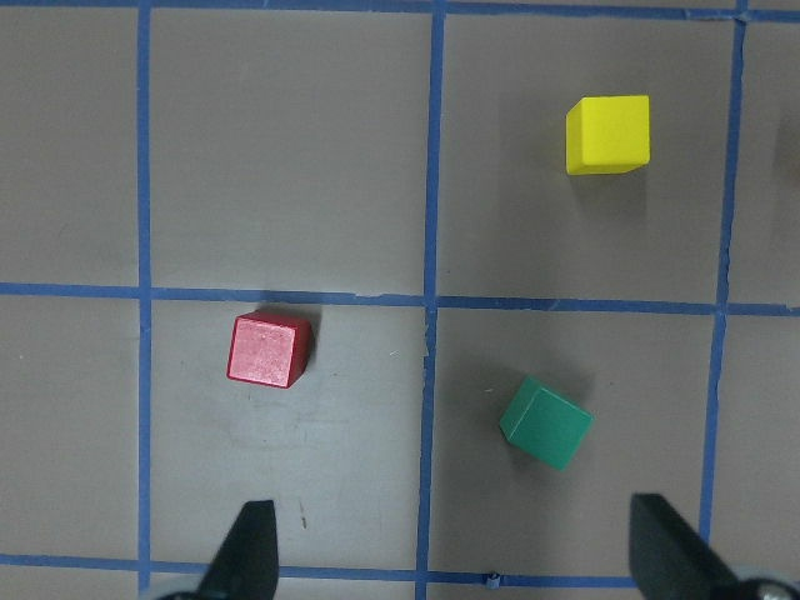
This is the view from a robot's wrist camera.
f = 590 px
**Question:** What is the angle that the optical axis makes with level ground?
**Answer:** About 84°

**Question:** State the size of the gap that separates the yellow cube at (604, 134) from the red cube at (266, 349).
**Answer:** About 0.236 metres

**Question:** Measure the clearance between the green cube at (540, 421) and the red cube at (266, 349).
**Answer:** About 0.162 metres

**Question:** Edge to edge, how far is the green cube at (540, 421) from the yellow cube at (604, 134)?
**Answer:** About 0.162 metres

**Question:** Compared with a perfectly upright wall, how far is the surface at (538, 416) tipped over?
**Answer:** About 86°

